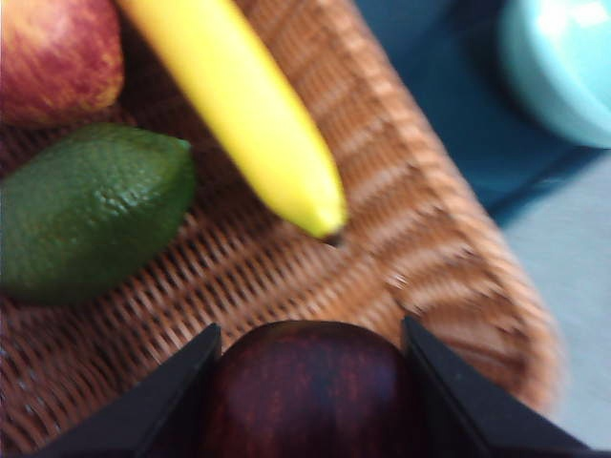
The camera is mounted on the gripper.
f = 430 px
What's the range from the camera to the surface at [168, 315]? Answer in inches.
It's roughly 7.8 inches from the lens.
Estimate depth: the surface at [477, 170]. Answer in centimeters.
About 24.1 centimeters.
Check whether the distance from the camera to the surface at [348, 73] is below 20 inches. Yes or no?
yes
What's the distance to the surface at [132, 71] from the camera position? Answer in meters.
Around 0.203 meters.
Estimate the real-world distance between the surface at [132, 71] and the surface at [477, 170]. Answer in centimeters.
I get 18.4 centimeters.
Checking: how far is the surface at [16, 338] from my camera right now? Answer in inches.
Maybe 6.6 inches.
